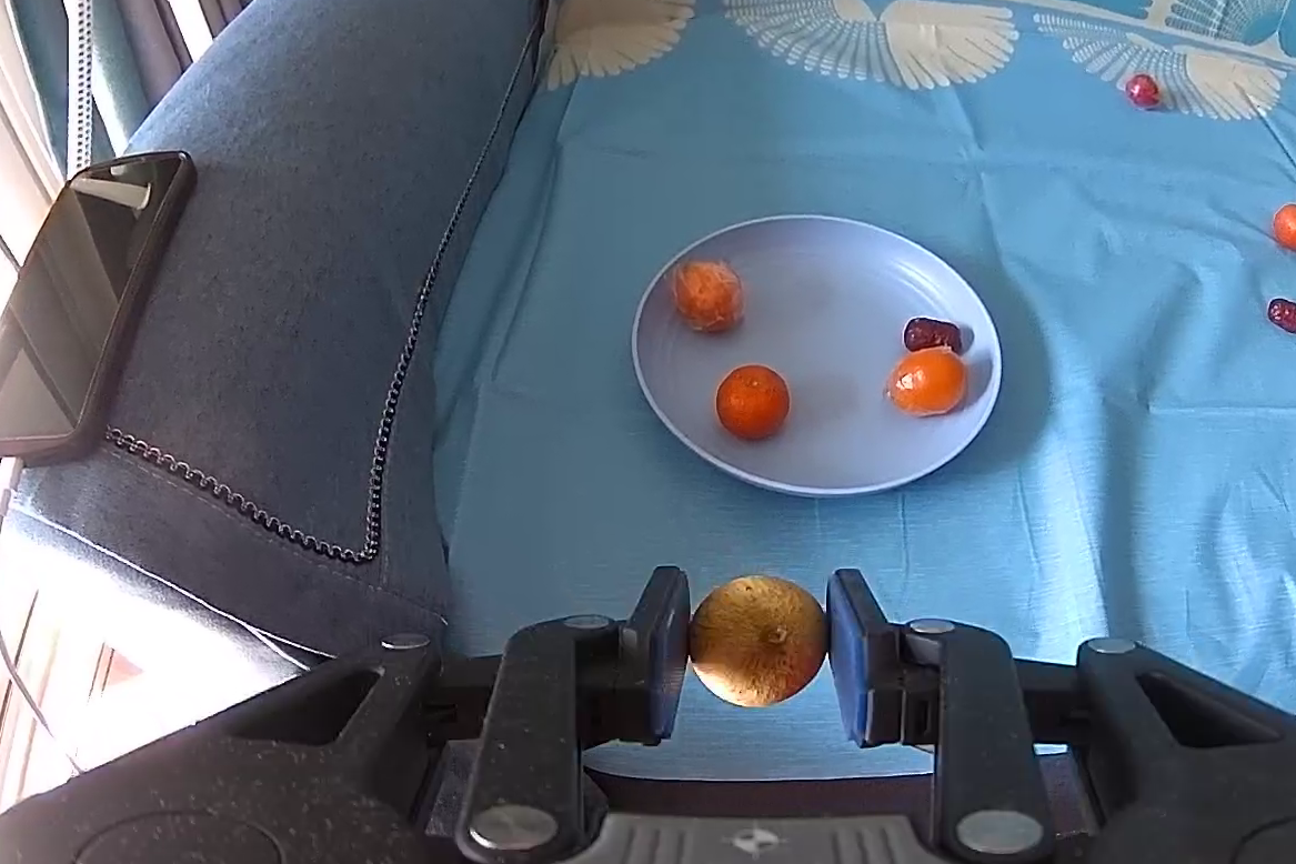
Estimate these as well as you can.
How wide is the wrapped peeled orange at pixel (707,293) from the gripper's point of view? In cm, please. Roughly 4.1 cm.
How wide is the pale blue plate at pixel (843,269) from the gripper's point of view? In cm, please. Roughly 20.1 cm.
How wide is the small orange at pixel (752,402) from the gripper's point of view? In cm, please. Roughly 3.7 cm.
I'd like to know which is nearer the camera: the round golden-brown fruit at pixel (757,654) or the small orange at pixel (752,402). That would be the round golden-brown fruit.
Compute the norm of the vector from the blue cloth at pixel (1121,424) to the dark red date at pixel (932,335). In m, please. The distance is about 0.119 m.
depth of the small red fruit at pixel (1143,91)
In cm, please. The camera is 63.2 cm from the small red fruit at pixel (1143,91).
